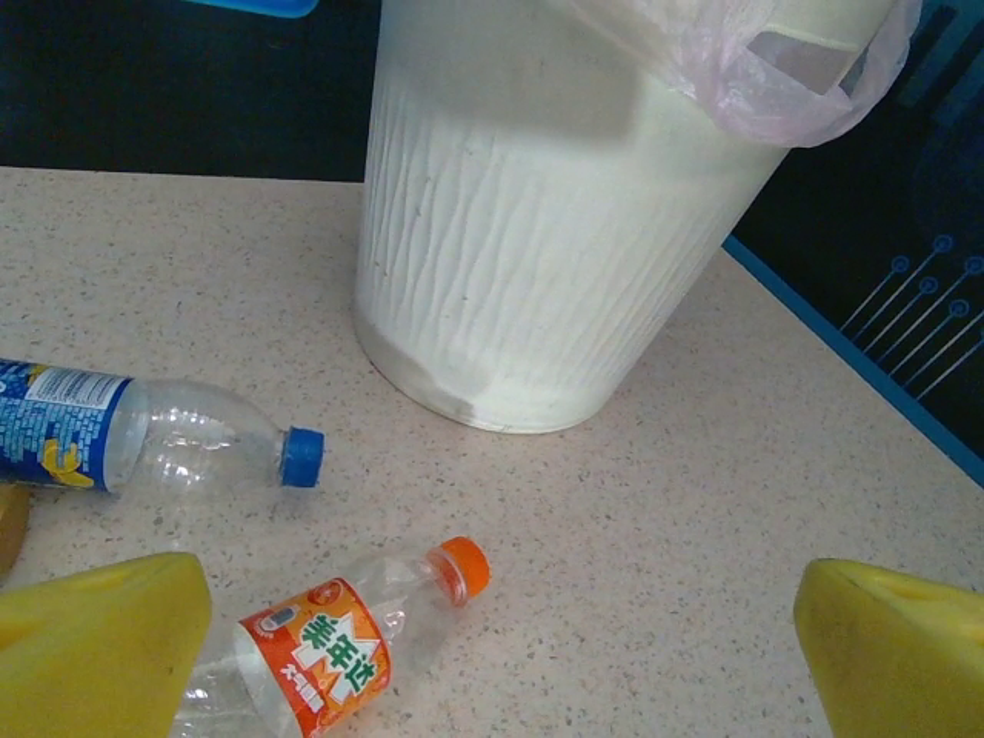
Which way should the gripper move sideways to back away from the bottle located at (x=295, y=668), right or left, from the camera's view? right
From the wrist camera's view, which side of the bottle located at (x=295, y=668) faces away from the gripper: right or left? left
